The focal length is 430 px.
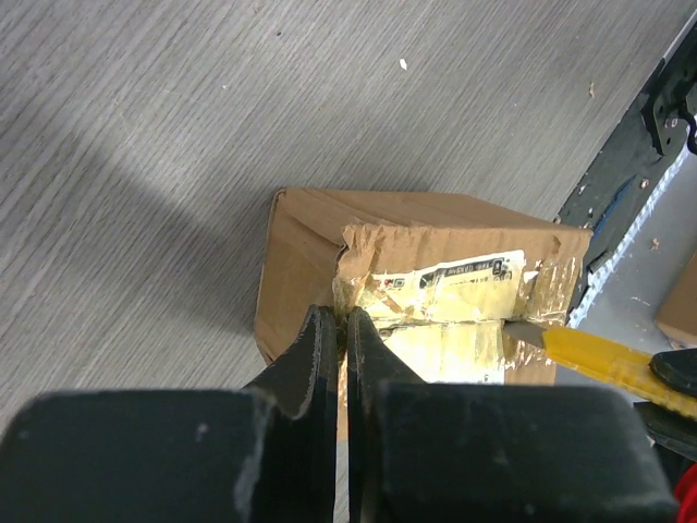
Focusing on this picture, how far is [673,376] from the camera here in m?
0.134

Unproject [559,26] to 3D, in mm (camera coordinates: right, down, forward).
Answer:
(137, -154, 275)

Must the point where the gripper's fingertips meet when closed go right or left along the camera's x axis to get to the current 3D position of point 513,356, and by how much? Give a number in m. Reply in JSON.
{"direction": "right", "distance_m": 0.073}

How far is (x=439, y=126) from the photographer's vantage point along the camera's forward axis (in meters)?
0.247

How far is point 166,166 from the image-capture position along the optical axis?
0.175m

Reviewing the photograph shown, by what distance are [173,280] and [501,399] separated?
0.182 metres

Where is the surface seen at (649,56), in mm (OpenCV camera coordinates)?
(243, -168, 342)

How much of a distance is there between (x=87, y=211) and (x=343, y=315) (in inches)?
4.35

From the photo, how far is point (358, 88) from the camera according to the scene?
0.694 feet

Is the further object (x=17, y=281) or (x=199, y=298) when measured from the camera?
(x=199, y=298)

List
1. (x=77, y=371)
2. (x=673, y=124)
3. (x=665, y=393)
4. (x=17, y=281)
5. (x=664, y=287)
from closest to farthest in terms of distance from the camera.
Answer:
(x=665, y=393), (x=17, y=281), (x=77, y=371), (x=673, y=124), (x=664, y=287)

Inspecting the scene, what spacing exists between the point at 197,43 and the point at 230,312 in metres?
0.119

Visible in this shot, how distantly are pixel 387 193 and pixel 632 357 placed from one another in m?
0.126

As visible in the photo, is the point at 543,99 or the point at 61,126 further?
the point at 543,99

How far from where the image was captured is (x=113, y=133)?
0.531ft

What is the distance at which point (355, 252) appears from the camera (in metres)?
0.133

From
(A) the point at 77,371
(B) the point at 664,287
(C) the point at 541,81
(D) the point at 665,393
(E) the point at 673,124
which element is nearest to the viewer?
(D) the point at 665,393

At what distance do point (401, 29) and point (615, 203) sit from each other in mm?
280

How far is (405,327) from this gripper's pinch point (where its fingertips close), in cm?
2.4

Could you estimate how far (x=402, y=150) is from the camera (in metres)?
0.238

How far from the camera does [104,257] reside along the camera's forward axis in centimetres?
17.3

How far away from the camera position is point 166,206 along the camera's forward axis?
18.0 centimetres

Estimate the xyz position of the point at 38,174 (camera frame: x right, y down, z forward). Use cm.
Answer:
(-11.3, -3.2, 15.3)

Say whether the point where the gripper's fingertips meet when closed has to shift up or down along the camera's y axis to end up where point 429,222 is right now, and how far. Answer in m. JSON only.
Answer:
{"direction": "up", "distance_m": 0.033}

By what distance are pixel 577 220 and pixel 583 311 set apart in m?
0.101

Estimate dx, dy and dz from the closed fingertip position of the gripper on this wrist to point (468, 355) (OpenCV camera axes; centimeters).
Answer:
(5.1, 1.9, 2.2)

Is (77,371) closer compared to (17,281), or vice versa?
(17,281)
